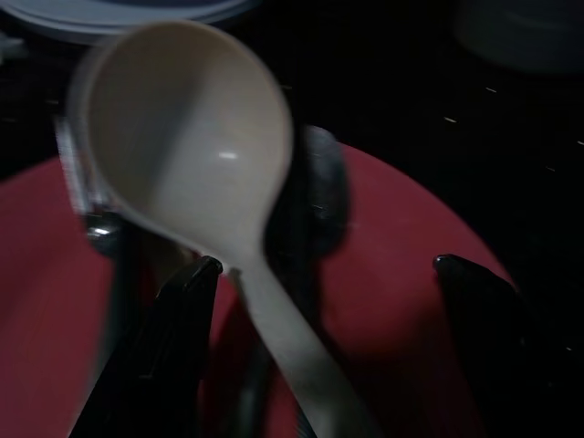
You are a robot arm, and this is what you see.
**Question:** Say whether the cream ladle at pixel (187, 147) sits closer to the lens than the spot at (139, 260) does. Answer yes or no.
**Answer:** no

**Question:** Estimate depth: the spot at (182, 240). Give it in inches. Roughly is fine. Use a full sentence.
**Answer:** In camera coordinates, the spot at (182, 240) has a depth of 5 inches.

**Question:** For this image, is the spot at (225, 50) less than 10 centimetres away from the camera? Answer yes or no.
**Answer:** no

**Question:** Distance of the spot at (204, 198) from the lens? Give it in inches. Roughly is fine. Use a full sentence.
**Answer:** Along the camera's viewing axis, the spot at (204, 198) is 5 inches out.

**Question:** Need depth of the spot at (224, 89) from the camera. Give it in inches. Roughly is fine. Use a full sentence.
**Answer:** The spot at (224, 89) appears at a camera distance of 6 inches.

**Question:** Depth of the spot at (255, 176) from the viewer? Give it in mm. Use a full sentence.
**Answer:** Measured from the camera, the spot at (255, 176) is 136 millimetres away.

